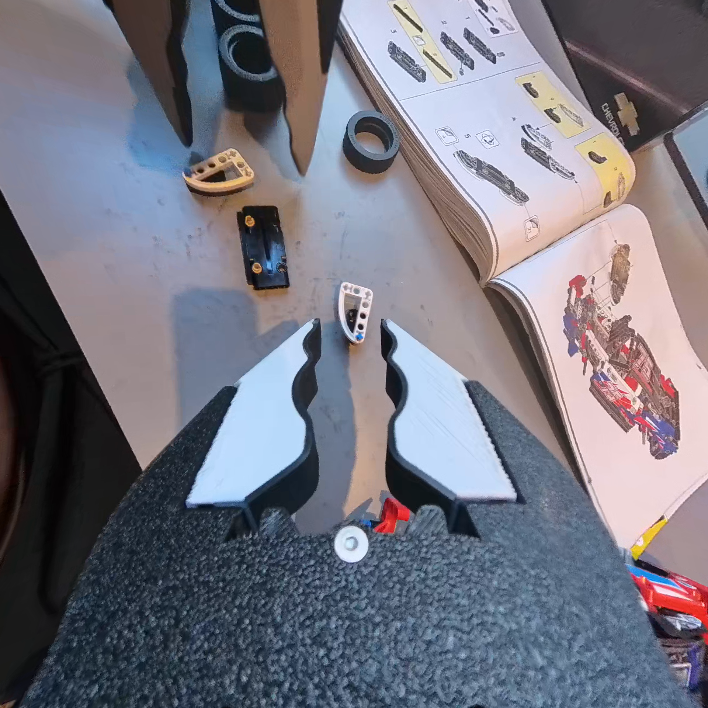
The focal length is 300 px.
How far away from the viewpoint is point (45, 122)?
0.18m

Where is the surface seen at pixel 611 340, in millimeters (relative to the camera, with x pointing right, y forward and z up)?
(229, 264, 12)

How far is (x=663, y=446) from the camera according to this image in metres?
0.27

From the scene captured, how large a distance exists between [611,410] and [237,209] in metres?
0.34

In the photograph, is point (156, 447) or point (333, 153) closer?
point (156, 447)

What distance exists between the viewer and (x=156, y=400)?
0.582 feet

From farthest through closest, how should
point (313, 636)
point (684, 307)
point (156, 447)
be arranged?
point (684, 307) > point (156, 447) > point (313, 636)

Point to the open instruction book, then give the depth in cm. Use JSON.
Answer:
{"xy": [498, 134], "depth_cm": 24.4}

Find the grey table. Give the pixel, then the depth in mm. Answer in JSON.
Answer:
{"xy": [115, 229], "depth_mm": 184}

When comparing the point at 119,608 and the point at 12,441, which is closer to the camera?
the point at 119,608

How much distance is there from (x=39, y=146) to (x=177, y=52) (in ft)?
0.35

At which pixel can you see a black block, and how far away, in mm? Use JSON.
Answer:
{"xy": [264, 247], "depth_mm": 199}

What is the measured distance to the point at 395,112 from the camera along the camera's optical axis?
9.00 inches

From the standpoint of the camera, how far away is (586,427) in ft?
0.80

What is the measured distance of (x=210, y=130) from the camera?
0.678 ft

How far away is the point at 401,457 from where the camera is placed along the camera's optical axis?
7.2 centimetres

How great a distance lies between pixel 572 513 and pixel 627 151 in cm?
40.7

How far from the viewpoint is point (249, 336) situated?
0.20 m

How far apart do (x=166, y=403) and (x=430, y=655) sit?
185mm

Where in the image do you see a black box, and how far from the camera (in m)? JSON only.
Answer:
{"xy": [632, 57], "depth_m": 0.271}

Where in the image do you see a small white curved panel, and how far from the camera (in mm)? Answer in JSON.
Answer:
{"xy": [356, 312], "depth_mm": 209}

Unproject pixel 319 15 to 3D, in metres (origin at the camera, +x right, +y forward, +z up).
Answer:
(-0.015, 0.128, 0.146)
